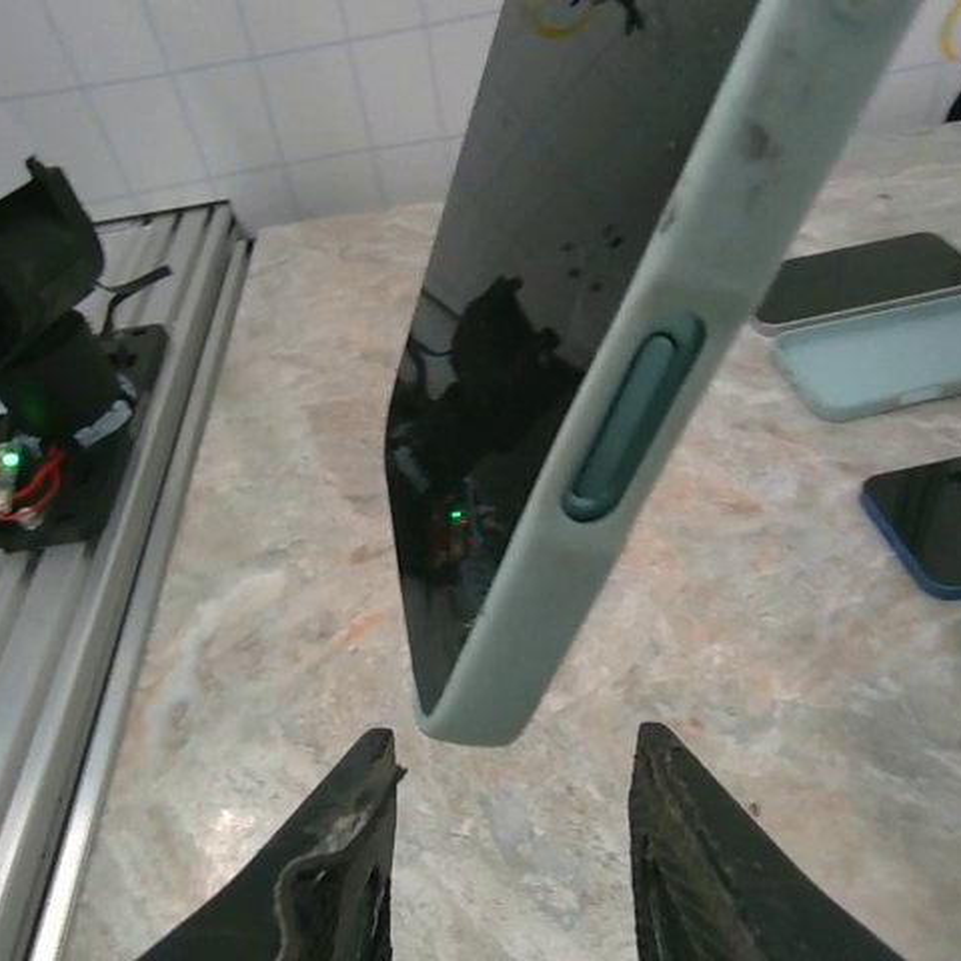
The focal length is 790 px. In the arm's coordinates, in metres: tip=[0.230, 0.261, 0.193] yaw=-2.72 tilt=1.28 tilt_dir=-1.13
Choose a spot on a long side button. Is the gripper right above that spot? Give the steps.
Long side button: at (623, 425)
Where the gripper would land: (517, 768)
Error right in the picture ≈ 0.014 m
Error up in the picture ≈ 0.006 m
Picture right, in the arm's axes = (cos(yaw), sin(yaw)) = (cos(-2.72), sin(-2.72)) = (-0.912, -0.409)
Picture up, in the arm's axes = (-sin(yaw), cos(yaw)) = (0.409, -0.912)
Move = error right × picture right + error up × picture up = 0.014 × (-0.912, -0.409) + 0.006 × (0.409, -0.912) = (-0.010, -0.011) m
New position = tip + move = (0.230, 0.261) + (-0.010, -0.011) = (0.220, 0.250) m
Length of the move = √((-0.010)² + (-0.011)²) = 0.015 m
Lined up (within 0.02 m)? 0.015 < 0.02, so yes
